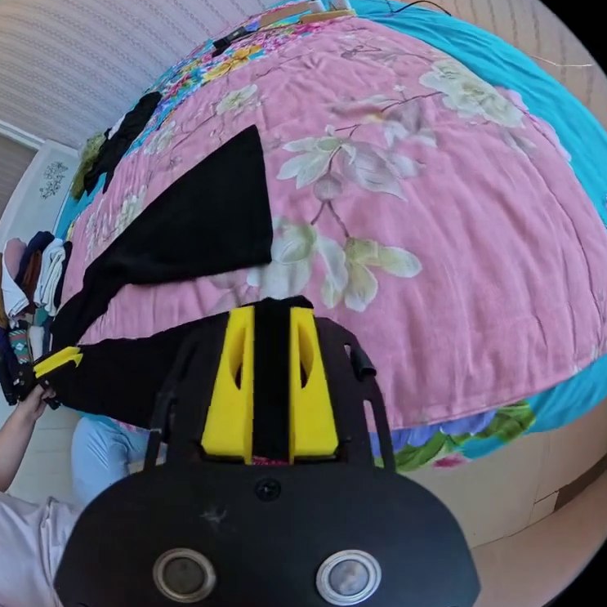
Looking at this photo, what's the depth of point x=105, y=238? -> Approximately 42.8 centimetres.
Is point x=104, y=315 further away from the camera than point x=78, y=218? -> No.
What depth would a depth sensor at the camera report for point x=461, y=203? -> Approximately 14.9 centimetres.
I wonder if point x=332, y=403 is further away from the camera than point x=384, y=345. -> No.
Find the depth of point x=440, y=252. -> Approximately 14.7 centimetres.
